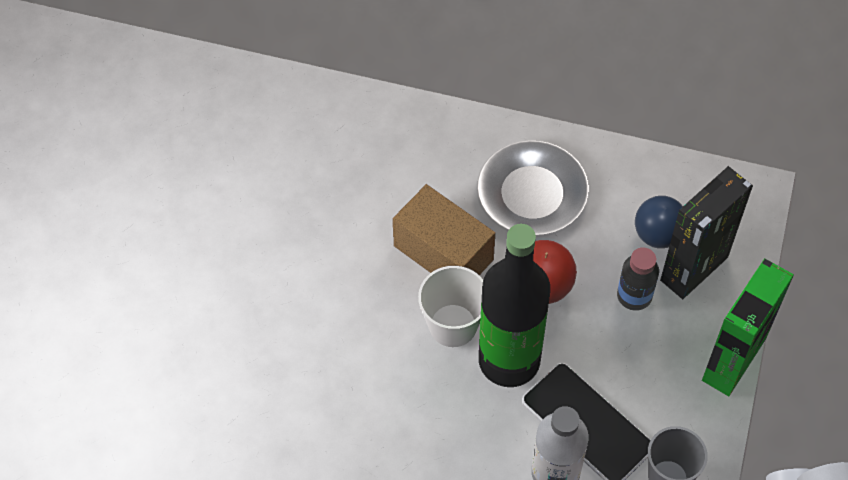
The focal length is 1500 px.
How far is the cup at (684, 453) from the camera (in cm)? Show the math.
True size: about 6.7 cm
Edge pixels: (648, 453), (706, 453)
Size in the image = 706 - 648 = 58 px
Distance = focal length * true size / size in the image = 1500 * 6.7 / 58 = 173.3 cm
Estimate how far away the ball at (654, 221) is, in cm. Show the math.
True size: about 6.2 cm
Edge pixels: (647, 244), (663, 196)
Size in the image = sqrt((663 - 647)^2 + (244 - 196)^2) = 51 px
Distance = focal length * true size / size in the image = 1500 * 6.2 / 51 = 182.4 cm
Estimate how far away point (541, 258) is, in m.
1.81
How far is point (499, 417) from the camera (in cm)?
179.2
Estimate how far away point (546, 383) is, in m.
1.80
